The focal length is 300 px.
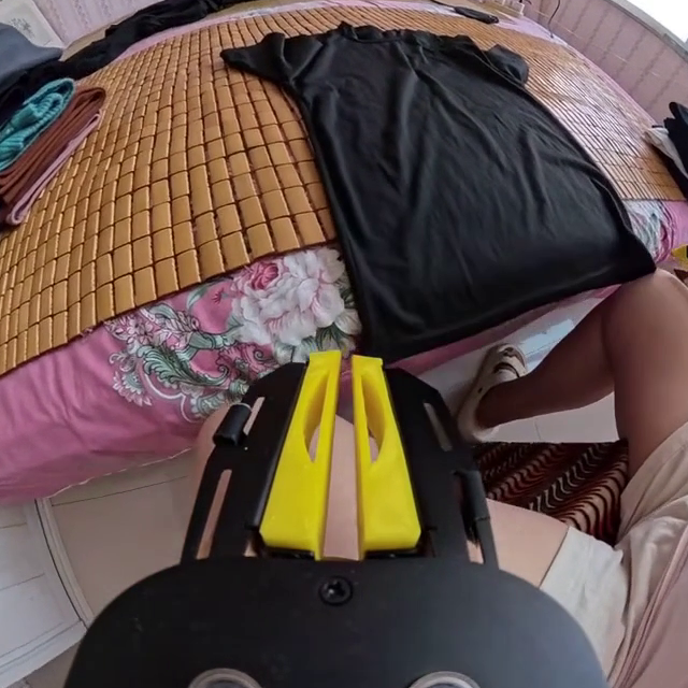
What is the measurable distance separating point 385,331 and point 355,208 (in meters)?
0.135

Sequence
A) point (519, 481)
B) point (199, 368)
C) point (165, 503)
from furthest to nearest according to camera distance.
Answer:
point (165, 503) > point (519, 481) > point (199, 368)

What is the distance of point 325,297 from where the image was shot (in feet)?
0.916

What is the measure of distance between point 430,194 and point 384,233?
85mm

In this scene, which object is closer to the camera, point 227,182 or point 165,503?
point 227,182

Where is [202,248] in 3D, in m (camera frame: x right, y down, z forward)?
(-0.144, -0.097, 0.281)

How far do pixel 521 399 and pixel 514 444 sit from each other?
0.114 metres

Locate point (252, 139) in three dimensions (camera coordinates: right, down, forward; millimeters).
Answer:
(-118, -261, 326)

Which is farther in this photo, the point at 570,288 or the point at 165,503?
the point at 165,503

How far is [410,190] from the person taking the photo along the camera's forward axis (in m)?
0.313

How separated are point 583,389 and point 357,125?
1.938 feet

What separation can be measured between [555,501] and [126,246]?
61.2 cm

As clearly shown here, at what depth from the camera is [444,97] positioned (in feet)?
1.256

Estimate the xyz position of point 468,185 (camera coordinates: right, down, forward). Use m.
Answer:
(0.151, -0.196, 0.324)

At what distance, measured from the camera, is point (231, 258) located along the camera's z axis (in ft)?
0.911

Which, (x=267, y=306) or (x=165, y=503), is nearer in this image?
(x=267, y=306)

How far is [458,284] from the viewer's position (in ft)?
0.980

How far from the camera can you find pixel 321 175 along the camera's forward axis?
12.26 inches

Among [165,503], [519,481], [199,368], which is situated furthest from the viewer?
[165,503]

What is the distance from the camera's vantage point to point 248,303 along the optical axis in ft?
0.892

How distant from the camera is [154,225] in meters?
0.288

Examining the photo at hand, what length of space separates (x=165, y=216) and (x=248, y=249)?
0.120 m

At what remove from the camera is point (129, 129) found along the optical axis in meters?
0.349
